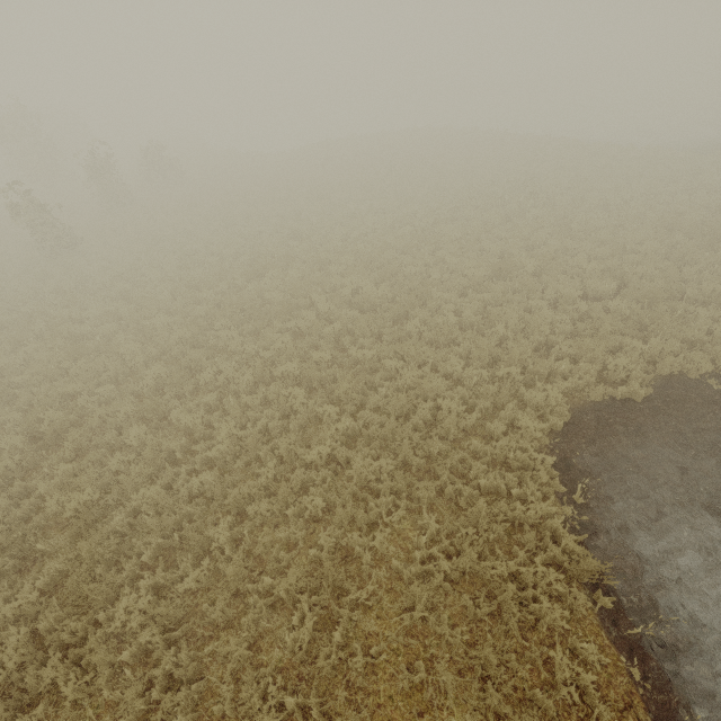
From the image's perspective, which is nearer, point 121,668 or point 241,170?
point 121,668

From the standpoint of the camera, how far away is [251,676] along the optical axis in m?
4.85

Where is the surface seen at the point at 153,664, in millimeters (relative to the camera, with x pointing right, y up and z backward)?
(-3011, -4421, -5250)

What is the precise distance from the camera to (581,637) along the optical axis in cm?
501

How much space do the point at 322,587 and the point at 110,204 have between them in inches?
1035

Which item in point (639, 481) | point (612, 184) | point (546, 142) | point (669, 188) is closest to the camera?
point (639, 481)

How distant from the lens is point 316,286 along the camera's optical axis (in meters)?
13.0

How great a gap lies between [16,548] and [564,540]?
372 inches

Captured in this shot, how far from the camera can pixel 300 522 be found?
21.3 ft

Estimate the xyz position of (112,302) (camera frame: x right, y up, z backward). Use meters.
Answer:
(-9.72, 2.27, -14.11)

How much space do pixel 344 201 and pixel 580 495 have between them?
1924 centimetres

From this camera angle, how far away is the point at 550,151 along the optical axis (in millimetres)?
23359

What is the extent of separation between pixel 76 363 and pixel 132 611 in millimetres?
7878

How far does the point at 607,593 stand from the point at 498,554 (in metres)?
1.55

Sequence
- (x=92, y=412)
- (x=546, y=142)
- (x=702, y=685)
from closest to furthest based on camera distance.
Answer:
(x=702, y=685) → (x=92, y=412) → (x=546, y=142)

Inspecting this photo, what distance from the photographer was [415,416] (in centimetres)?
783

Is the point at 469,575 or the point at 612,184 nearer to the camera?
the point at 469,575

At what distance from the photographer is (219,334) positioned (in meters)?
10.7

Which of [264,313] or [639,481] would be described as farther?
[264,313]

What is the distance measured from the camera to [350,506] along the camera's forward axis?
6.59 m
